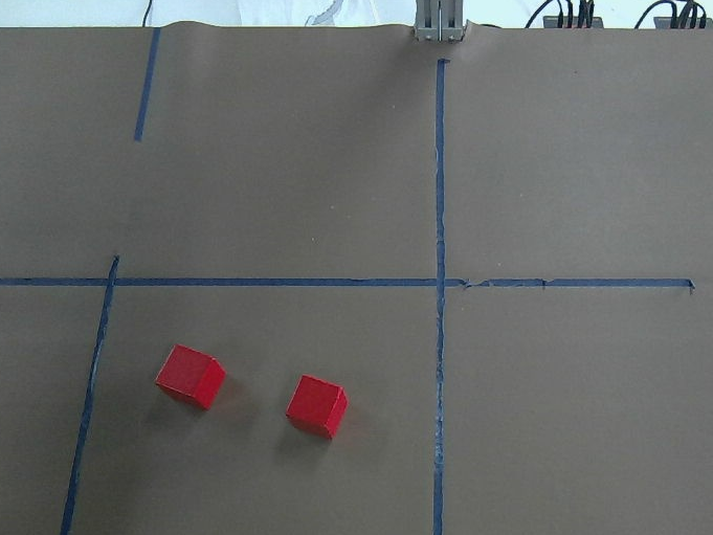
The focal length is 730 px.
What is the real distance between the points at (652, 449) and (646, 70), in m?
0.54
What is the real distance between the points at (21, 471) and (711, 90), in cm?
98.5
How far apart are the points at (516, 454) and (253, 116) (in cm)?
57.6
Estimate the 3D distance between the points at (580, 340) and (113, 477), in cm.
55.2
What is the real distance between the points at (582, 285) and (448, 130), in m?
0.28
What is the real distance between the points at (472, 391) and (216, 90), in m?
0.55
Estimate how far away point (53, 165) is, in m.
0.95
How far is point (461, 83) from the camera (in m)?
1.01
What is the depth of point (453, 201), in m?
0.94
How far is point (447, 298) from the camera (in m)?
0.89
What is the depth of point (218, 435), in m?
0.83
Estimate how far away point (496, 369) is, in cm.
85.8
